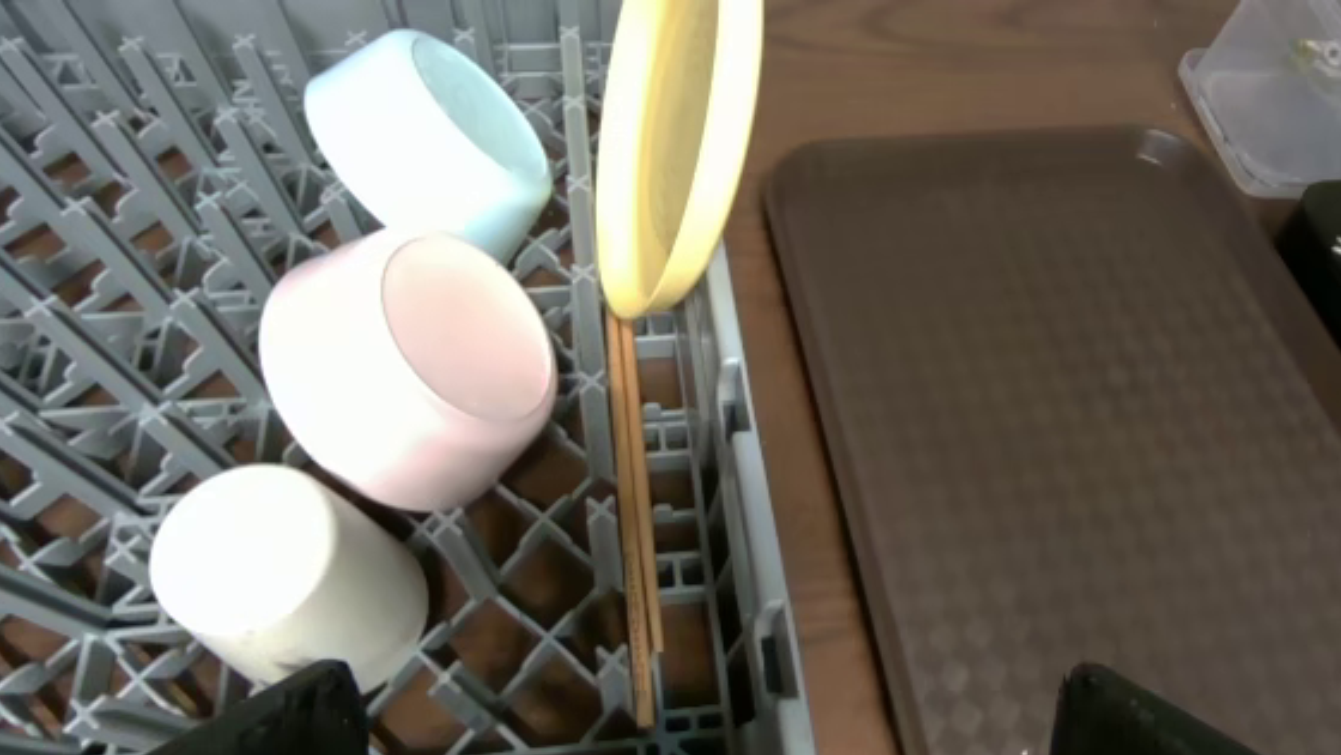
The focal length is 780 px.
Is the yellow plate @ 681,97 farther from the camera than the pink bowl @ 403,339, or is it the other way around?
The yellow plate
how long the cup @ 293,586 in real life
Around 10.1 centimetres
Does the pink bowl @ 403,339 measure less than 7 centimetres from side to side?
No
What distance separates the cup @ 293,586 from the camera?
Around 24.2 centimetres
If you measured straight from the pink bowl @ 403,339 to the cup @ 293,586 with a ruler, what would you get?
Around 9.1 centimetres
